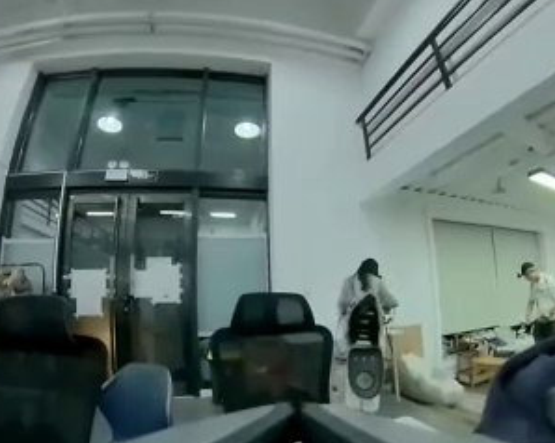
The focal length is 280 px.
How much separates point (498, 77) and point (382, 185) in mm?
1706

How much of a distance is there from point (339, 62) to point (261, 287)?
373.7 cm

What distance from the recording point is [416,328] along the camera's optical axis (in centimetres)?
334.5

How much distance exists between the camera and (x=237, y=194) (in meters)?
3.641

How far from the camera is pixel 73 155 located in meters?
3.325

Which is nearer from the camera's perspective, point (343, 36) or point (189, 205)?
point (189, 205)

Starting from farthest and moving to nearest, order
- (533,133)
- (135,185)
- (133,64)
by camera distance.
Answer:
1. (133,64)
2. (135,185)
3. (533,133)

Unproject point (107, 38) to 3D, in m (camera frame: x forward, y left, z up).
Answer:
(3.497, 2.442, 2.710)

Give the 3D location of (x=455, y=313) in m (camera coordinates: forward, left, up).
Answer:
(3.633, -2.710, -1.338)

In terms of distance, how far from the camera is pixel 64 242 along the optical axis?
9.792 feet

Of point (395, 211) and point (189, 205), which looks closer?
point (189, 205)

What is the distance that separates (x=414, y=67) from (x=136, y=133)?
351.2cm

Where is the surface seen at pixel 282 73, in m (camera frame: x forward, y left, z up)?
(4.015, -0.048, 2.193)

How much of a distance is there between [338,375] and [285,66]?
421.9 cm

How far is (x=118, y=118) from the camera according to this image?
362.1 centimetres

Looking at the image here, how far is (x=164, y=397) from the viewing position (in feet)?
3.360

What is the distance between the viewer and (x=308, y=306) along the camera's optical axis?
3.760ft

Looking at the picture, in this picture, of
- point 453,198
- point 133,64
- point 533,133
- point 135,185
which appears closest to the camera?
point 533,133

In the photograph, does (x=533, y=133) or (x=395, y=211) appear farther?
(x=395, y=211)

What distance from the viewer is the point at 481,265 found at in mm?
4005

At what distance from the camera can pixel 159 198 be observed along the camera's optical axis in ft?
11.094

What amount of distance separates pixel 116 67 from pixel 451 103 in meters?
4.384

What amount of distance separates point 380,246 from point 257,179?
6.046ft
